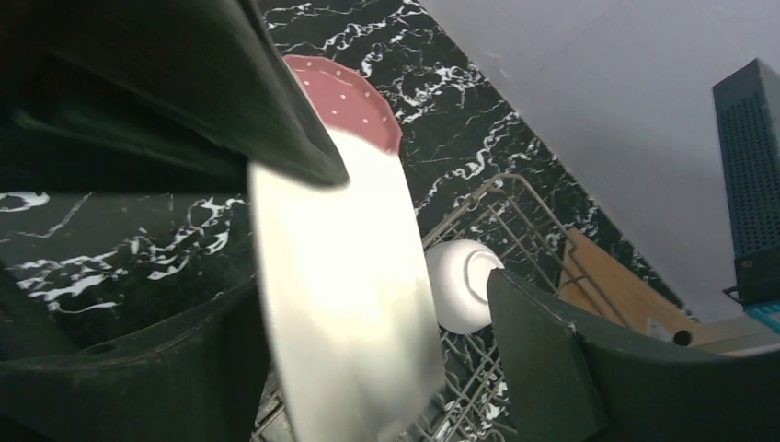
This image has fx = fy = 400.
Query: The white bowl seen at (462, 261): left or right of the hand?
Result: Right, I think.
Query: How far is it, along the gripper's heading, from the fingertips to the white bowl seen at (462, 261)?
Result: Estimated 16.6 cm.
